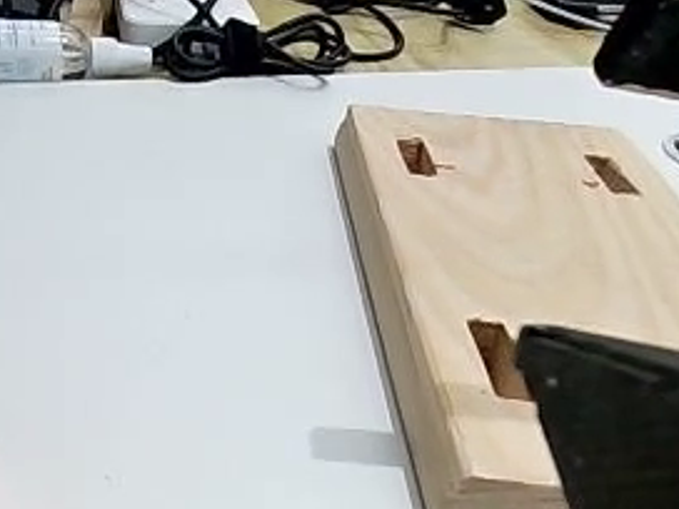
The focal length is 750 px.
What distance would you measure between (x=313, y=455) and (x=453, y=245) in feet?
0.364

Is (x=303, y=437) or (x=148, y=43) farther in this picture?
(x=148, y=43)

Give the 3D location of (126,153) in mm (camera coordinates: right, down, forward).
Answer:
(-108, -53, 379)

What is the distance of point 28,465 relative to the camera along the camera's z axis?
0.211 m

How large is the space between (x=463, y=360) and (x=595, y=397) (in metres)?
0.173

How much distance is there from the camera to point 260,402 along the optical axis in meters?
0.256

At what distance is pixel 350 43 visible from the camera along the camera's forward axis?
0.593 metres

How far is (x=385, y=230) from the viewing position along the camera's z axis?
31.9 cm

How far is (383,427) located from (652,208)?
0.179 metres

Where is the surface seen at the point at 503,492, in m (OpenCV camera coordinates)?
(0.044, 0.066, 0.220)

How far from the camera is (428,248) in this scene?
311mm

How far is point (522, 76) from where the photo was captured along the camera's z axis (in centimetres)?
55.9

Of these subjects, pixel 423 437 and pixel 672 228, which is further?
pixel 672 228

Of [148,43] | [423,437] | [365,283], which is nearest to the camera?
[423,437]

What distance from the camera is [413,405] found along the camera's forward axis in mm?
256

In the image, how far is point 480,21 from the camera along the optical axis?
2.159 ft

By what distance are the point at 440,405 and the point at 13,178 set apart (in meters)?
0.224

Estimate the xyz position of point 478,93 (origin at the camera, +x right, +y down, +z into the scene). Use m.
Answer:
(0.083, -0.100, 0.522)

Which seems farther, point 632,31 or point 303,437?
point 303,437

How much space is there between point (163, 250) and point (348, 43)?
28.6 cm

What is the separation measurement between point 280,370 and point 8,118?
225 mm

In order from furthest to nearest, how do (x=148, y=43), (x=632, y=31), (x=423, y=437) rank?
(x=148, y=43) → (x=423, y=437) → (x=632, y=31)

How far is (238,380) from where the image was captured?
0.861ft
